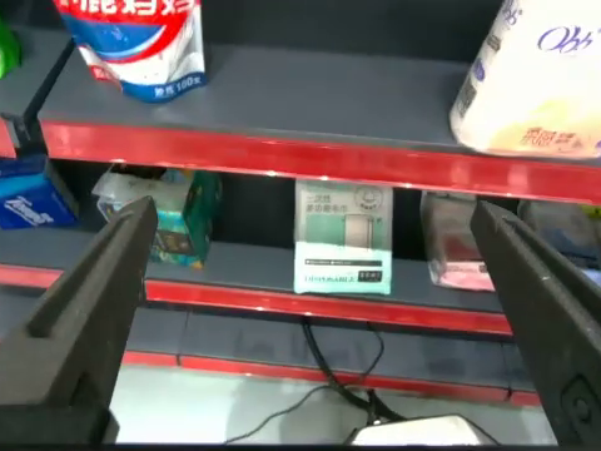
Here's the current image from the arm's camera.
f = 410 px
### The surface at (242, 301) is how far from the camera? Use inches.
About 30.0 inches

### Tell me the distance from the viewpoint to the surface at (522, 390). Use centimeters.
About 107.9 centimeters

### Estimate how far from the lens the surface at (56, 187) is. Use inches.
About 28.2 inches

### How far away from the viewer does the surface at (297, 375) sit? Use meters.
About 1.088 meters

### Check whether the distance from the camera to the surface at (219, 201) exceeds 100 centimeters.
No

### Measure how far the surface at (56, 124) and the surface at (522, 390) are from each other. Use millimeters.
About 1195 millimeters

